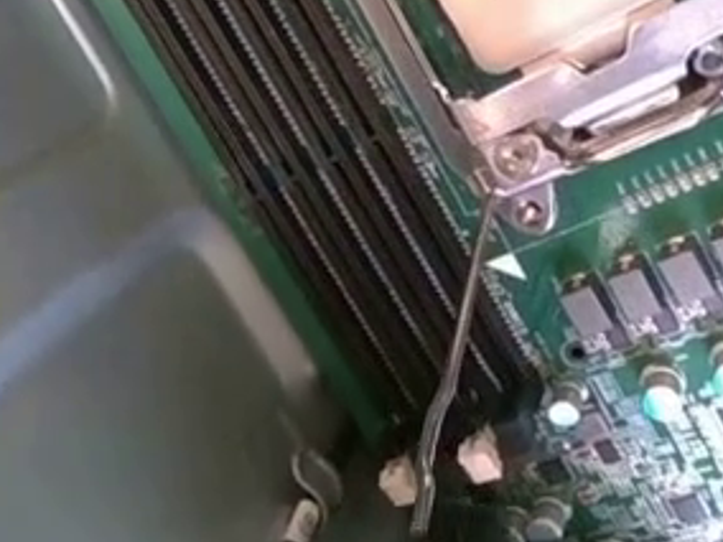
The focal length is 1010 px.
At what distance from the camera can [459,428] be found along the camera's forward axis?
0.706ft

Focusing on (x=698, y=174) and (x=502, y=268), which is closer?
(x=698, y=174)

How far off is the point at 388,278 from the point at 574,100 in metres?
0.058

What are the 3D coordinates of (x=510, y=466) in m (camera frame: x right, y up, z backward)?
(0.033, -0.044, -0.223)

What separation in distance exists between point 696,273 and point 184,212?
10.6cm

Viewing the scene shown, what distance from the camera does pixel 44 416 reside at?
0.168 meters

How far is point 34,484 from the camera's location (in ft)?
0.531

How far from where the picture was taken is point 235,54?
19.8 cm

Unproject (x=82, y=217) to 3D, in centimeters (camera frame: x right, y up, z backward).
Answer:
(-5.3, 1.0, -19.0)

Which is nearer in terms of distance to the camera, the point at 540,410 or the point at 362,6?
the point at 362,6

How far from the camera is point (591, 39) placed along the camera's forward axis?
17.2cm

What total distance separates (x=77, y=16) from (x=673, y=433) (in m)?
0.151

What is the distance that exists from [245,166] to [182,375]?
45 millimetres

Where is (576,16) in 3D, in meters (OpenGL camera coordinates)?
(0.037, 0.044, -0.170)

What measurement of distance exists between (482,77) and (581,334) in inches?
2.17

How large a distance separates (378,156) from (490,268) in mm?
33

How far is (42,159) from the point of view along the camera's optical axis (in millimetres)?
186

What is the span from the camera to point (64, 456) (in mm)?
169

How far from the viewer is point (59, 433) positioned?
170 mm

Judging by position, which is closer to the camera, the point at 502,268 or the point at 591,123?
the point at 591,123

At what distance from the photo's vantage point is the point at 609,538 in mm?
226
